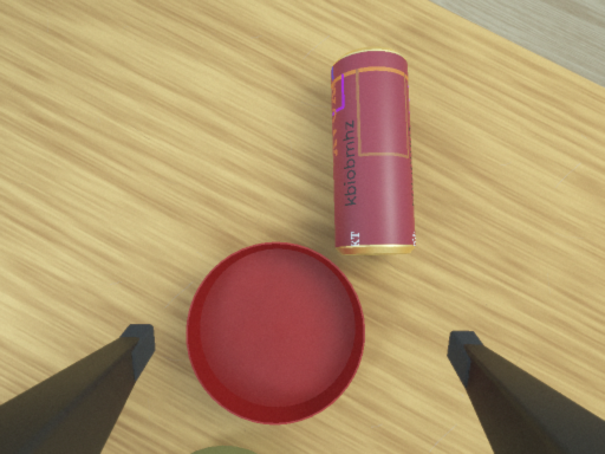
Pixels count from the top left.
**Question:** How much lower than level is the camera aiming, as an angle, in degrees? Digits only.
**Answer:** 84

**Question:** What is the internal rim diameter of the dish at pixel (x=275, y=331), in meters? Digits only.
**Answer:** 0.116

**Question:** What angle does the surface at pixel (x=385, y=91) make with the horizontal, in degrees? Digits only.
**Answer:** 13

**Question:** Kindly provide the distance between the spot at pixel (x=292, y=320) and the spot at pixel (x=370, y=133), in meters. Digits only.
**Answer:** 0.141

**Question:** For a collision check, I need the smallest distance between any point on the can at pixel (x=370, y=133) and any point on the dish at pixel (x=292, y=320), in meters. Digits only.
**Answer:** 0.008

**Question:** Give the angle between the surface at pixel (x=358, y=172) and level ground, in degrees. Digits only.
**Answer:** 29

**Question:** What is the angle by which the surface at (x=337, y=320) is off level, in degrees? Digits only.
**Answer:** 0

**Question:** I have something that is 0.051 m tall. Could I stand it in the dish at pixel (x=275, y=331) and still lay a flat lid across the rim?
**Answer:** No.

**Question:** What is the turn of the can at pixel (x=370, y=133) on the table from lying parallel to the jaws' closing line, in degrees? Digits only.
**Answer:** 88

